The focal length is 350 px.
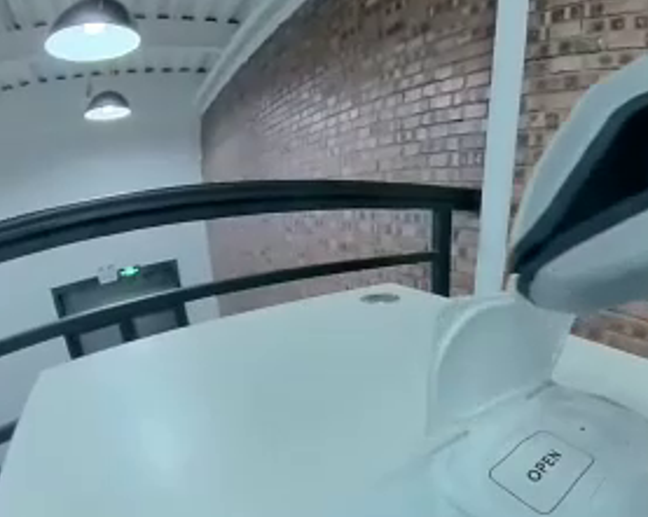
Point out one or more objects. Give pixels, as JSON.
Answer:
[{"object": "white lid", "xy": [487, 368]}, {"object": "black railing", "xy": [78, 244]}]

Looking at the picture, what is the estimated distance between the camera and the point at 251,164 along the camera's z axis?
377.6cm

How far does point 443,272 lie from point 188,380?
1.027m

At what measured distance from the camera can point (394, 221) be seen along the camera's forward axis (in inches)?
70.94

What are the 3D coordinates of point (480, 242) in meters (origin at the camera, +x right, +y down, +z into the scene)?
(0.488, -0.073, 1.092)

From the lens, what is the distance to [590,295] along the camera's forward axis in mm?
92

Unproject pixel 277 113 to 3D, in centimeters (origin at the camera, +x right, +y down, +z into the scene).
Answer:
(-41.0, -115.8, 308.8)

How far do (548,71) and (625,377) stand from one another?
114.3 centimetres

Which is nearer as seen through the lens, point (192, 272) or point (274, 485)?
point (274, 485)

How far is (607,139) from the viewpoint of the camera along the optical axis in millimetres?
105

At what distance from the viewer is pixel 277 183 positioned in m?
0.958

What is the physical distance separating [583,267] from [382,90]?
1.940m

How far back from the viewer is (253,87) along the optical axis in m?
3.641

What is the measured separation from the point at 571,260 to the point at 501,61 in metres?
1.166

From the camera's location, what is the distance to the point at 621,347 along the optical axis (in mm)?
784

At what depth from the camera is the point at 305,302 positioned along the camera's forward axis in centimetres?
63.2

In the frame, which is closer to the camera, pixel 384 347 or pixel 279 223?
pixel 384 347

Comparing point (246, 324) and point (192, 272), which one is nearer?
point (246, 324)
